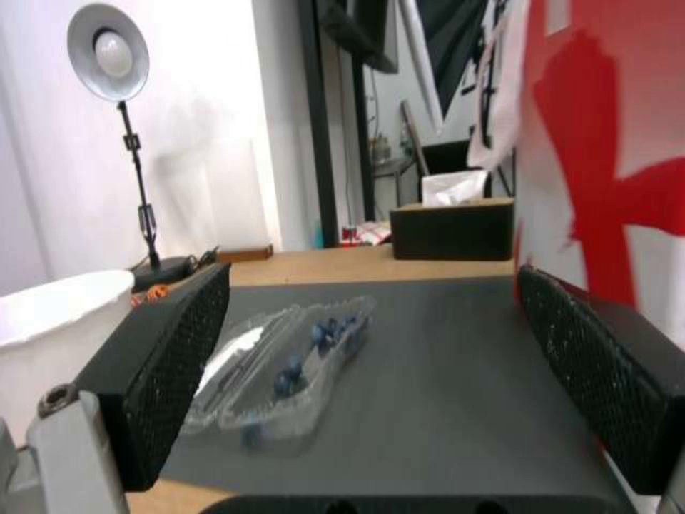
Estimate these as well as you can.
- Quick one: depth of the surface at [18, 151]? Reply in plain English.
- The distance from the camera to the surface at [18, 151] comes out to 1.058 meters.
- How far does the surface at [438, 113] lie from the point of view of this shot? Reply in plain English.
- The distance from the camera to the surface at [438, 113] is 1.234 meters.
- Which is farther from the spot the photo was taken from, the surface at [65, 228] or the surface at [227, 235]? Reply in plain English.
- Measured from the camera, the farther of the surface at [65, 228] and the surface at [227, 235] is the surface at [65, 228].
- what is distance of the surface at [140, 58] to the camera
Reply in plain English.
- The surface at [140, 58] lies at roughly 0.653 meters from the camera.
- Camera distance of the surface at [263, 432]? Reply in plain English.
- The distance from the camera to the surface at [263, 432] comes out to 0.318 meters.
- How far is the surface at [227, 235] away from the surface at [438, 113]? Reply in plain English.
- As the crow flies, the surface at [227, 235] to the surface at [438, 113] is 0.800 meters.
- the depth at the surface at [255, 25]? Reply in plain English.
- In camera coordinates, the surface at [255, 25] has a depth of 0.824 meters.
